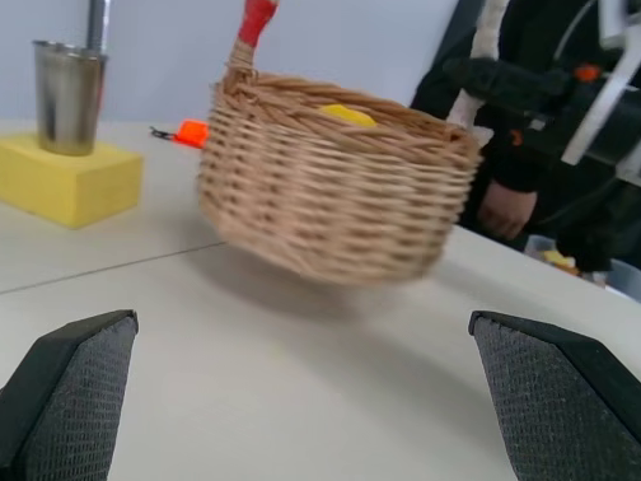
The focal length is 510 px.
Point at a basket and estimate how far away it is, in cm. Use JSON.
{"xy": [345, 202], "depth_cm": 29.0}
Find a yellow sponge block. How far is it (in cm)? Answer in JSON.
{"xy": [71, 190], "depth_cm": 40.2}
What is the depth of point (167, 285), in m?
0.357
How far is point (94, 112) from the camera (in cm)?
43.0
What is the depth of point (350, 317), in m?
0.375
